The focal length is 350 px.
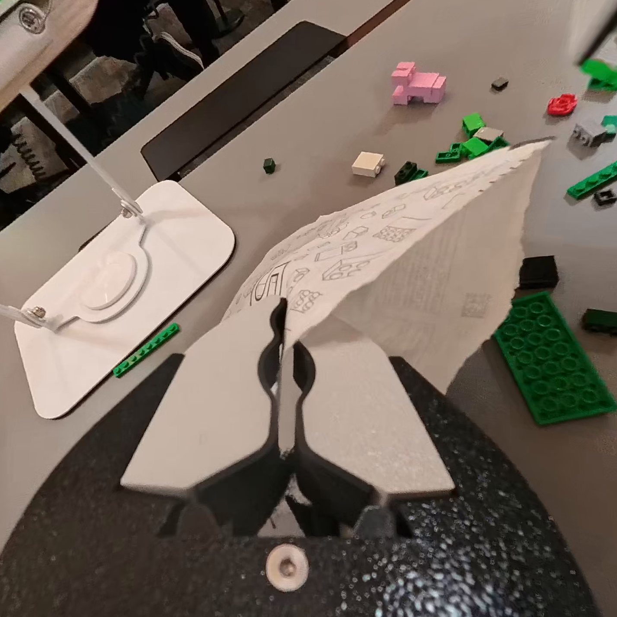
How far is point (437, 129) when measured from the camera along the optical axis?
28.7 cm

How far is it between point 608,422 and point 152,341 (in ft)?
0.928

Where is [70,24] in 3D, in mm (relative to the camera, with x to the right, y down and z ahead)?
(-148, -174, 214)

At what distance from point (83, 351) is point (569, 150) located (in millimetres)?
391

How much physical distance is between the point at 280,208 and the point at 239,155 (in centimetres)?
10.0

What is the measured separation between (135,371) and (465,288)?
246mm

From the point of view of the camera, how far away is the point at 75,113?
8.611ft

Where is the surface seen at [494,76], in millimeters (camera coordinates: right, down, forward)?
(142, -179, 294)

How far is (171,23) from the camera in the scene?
8.519 ft

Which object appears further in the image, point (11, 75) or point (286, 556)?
point (11, 75)

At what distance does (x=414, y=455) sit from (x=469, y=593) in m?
0.025

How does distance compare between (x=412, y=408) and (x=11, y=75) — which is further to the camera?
(x=11, y=75)

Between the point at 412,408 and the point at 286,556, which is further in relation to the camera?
the point at 412,408

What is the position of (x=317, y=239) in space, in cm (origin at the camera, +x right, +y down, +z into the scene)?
(0.3, -3.0, 15.9)

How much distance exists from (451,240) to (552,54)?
26.6cm

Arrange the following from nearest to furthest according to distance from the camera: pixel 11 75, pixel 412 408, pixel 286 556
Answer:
pixel 286 556
pixel 412 408
pixel 11 75

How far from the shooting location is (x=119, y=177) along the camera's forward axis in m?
0.421

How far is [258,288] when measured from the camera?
16.1cm

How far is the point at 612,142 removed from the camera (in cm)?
23.4

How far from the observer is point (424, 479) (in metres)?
0.066

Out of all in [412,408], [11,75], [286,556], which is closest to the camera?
[286,556]

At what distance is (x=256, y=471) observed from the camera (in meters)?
0.068

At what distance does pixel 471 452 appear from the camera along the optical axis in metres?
0.072
